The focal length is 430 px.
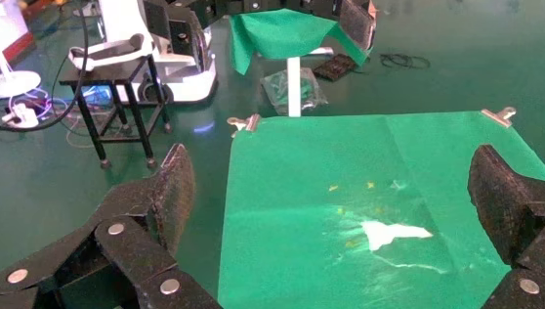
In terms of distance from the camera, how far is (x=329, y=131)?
0.841m

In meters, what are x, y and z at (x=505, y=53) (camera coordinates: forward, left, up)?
(2.489, -1.435, 0.621)

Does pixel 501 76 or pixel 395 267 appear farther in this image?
pixel 501 76

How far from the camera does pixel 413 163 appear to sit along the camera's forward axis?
2.469ft

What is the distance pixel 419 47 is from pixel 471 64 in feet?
1.110

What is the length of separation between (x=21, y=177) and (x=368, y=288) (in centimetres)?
167.1

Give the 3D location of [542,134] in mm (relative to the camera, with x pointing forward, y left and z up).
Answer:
(1848, -1231, 90)

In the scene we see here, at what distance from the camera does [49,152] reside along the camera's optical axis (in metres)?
1.910

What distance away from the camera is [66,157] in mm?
1871

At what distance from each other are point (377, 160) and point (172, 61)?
1.483 meters

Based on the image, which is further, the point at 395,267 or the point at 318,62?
the point at 318,62

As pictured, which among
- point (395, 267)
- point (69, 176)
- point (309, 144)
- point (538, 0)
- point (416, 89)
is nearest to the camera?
point (395, 267)

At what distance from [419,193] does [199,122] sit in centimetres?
142.3

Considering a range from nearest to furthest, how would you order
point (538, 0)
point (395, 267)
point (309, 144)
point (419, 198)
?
point (395, 267), point (419, 198), point (309, 144), point (538, 0)

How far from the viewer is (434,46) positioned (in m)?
2.581

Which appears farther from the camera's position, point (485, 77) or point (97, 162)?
point (485, 77)

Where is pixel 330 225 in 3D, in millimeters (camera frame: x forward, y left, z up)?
(650, -89, -107)

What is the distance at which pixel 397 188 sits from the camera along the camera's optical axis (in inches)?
27.80

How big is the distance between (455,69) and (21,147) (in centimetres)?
223.6

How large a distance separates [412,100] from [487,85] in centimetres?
47.2

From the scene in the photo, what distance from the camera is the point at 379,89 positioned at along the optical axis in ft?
7.161

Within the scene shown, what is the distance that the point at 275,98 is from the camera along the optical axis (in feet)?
6.880

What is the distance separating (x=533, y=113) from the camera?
1978 mm
